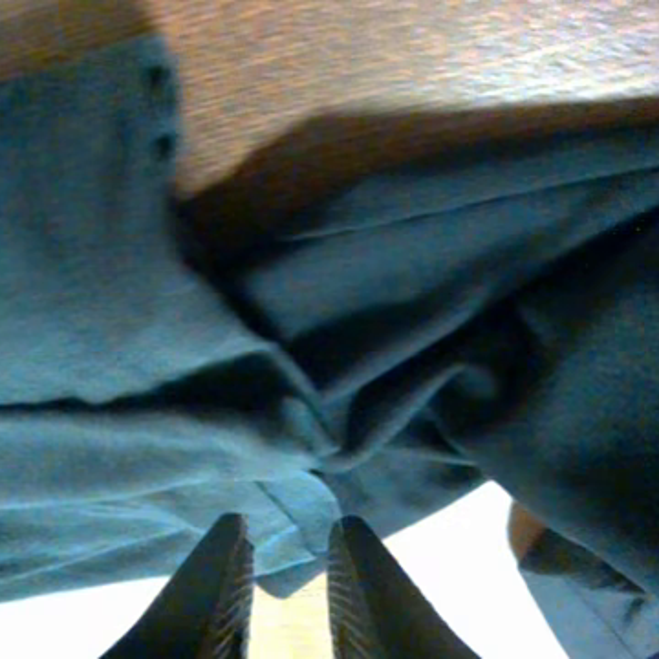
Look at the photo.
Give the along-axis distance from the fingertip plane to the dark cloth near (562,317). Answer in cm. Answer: About 4.5 cm.
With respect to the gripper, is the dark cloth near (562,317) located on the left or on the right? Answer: Hmm, right.
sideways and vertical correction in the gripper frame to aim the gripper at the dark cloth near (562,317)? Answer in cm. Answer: Shift 5.9 cm right and 2.0 cm up.
